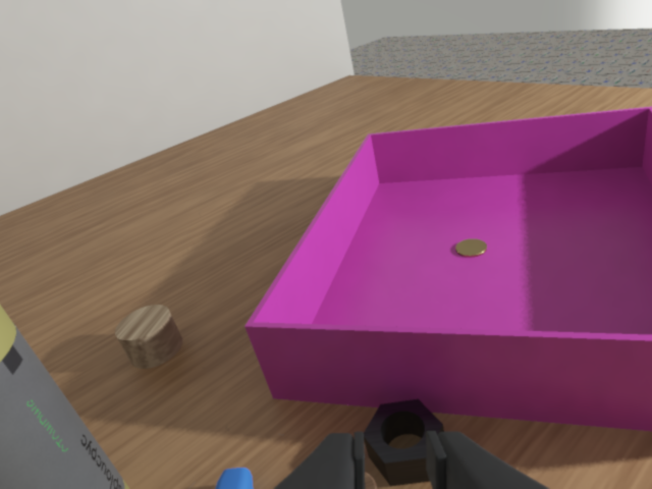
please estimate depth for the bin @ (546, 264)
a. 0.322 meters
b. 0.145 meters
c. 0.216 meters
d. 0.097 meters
a
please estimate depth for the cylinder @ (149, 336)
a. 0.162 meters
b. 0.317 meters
b
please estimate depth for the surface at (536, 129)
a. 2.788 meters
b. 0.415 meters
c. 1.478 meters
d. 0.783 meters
b
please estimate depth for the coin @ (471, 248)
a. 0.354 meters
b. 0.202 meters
a
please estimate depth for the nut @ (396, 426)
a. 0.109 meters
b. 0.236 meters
b
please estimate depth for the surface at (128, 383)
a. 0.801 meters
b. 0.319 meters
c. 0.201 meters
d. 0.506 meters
b
